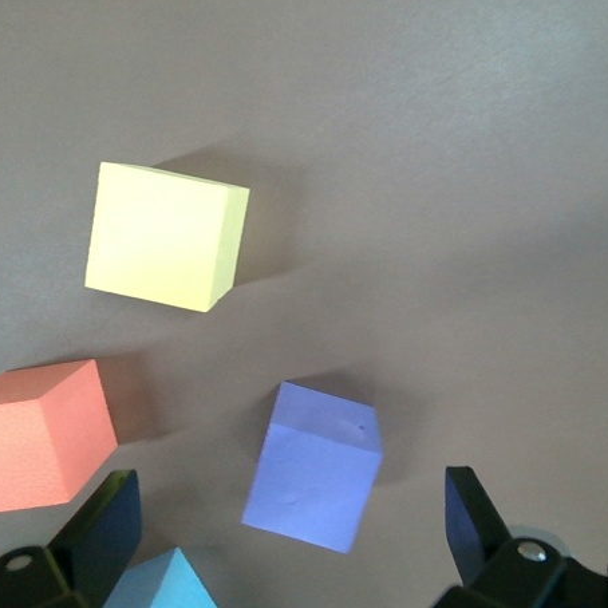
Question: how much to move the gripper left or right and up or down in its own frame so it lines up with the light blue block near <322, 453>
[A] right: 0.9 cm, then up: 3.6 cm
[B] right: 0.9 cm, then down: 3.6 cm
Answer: [B] right: 0.9 cm, then down: 3.6 cm

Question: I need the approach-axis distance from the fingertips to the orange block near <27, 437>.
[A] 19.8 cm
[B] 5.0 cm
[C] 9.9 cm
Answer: [C] 9.9 cm

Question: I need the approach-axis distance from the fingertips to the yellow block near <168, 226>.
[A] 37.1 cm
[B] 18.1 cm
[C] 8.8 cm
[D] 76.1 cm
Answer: [C] 8.8 cm

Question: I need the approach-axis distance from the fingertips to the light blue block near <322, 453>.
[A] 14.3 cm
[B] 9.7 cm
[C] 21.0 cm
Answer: [B] 9.7 cm

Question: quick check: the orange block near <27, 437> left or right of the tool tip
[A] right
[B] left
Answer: [B] left

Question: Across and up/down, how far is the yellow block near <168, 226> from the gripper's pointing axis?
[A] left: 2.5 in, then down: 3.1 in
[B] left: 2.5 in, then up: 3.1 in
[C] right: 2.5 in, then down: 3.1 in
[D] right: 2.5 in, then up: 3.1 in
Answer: [B] left: 2.5 in, then up: 3.1 in

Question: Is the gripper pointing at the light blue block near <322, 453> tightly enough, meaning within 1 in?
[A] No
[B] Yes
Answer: [A] No

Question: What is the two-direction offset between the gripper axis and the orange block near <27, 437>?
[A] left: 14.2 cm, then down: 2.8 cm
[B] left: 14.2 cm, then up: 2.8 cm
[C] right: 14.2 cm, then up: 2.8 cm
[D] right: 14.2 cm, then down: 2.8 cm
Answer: [A] left: 14.2 cm, then down: 2.8 cm

